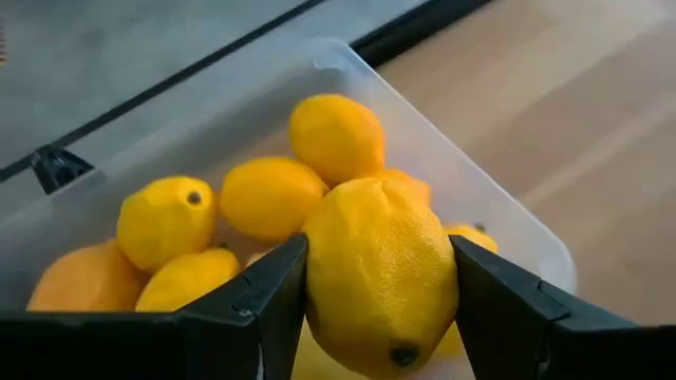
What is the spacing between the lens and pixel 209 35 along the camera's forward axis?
167.7cm

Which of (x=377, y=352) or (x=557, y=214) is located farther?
(x=557, y=214)

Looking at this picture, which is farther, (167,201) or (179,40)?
(179,40)

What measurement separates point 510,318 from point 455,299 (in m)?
0.027

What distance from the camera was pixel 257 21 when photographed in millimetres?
1672

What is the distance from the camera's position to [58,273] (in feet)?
0.592

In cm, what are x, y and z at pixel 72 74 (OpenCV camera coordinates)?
(-135.3, -60.0, 170.2)

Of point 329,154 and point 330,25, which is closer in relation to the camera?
point 329,154

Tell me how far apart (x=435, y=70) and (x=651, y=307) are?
0.662 ft

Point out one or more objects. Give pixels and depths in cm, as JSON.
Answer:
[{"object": "yellow lemon", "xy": [380, 269], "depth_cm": 8.8}]

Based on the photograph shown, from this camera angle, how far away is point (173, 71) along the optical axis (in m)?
1.600

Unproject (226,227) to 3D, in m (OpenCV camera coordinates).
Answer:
(-0.070, 0.021, 0.208)

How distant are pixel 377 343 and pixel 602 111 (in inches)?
9.69

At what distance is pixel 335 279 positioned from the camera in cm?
9.1

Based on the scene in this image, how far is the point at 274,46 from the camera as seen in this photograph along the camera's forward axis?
5.118 feet

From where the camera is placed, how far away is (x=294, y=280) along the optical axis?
85 mm

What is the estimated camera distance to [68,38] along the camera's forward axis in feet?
6.024
